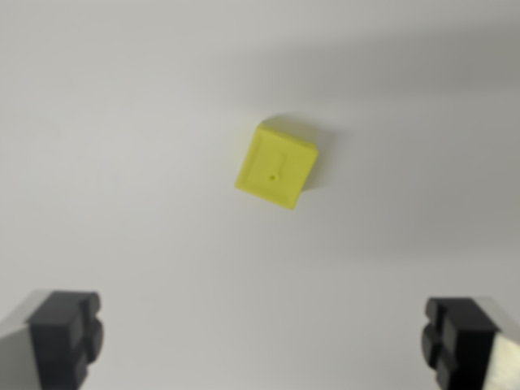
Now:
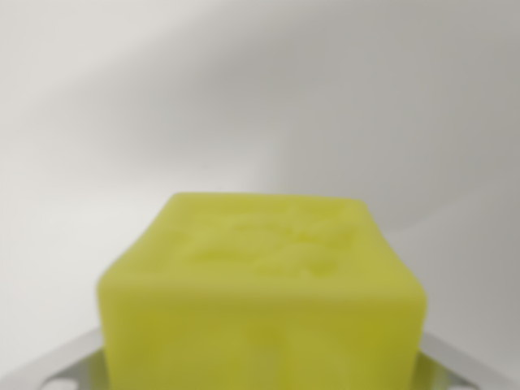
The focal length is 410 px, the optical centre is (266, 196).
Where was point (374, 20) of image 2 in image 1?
[345, 90]
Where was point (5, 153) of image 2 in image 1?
[173, 87]
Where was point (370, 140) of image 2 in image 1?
[329, 137]
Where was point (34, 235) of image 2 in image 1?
[169, 127]
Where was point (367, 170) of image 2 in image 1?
[323, 150]
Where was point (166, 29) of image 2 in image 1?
[263, 63]
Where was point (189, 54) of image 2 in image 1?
[268, 76]
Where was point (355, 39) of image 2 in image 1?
[335, 94]
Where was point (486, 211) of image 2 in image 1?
[366, 186]
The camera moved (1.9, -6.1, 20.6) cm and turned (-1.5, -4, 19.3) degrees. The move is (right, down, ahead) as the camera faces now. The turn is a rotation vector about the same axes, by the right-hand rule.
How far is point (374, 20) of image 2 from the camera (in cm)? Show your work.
Same point in image 1: (345, 90)
Lens distortion: small
With the camera's turn undone = (345, 90) rotated by (1.5, 4, -19.3) degrees = (333, 52)
Shift in x = 333 - 374 = -41 px
Pixels from centre = 333 - 266 = 67 px
Depth = (focal length · move right - pixels from centre · move ahead) / shift = (410 · 1.9 - 67 · 20.6) / (-41) = (779 - 1380.2) / (-41) = -601.2 / (-41) = 14.7 cm
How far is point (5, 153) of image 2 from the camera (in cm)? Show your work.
Same point in image 1: (173, 87)
Lens distortion: small
With the camera's turn undone = (173, 87) rotated by (1.5, 4, -19.3) degrees = (170, 109)
Shift in x = 170 - 5 = 165 px
Pixels from centre = 170 - 266 = -96 px
Depth = (focal length · move right - pixels from centre · move ahead) / shift = (410 · 1.9 - (-96) · 20.6) / 165 = (779 - (-1977.6)) / 165 = 2756.6 / 165 = 16.7 cm
